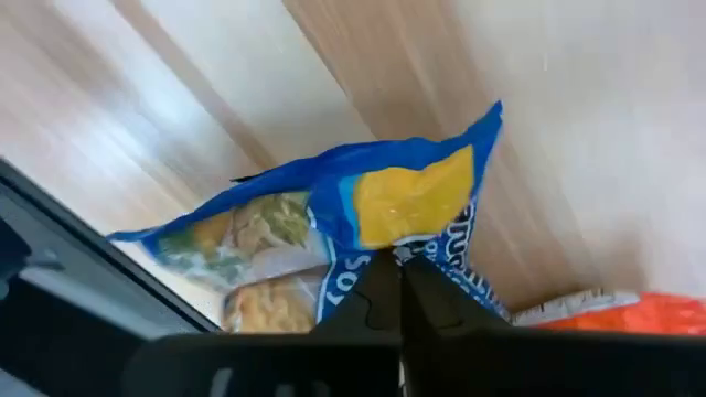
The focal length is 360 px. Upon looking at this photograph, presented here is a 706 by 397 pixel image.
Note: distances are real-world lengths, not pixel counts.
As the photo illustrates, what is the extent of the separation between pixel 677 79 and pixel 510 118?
41 mm

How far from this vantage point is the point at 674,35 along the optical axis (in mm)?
86

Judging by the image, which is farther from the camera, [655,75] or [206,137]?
[206,137]

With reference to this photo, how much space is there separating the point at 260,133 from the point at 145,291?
0.133 metres

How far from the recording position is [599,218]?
121 millimetres

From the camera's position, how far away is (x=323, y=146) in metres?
0.120

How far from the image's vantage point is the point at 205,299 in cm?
18.9

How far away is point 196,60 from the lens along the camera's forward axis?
0.355 ft

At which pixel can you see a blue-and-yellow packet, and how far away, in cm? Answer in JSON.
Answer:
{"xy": [364, 215], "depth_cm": 9.8}

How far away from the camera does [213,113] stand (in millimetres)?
119

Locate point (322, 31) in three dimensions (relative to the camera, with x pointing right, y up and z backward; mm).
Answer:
(-10, 47, -98)

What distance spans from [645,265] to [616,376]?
0.408ft

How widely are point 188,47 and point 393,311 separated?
0.317 ft

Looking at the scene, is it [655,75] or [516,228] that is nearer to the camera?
[655,75]

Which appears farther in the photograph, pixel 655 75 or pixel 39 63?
pixel 39 63

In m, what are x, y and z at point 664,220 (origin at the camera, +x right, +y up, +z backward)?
(0.101, -0.006, -0.117)

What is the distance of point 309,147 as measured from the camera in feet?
0.398

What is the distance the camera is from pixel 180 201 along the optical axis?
14.6cm
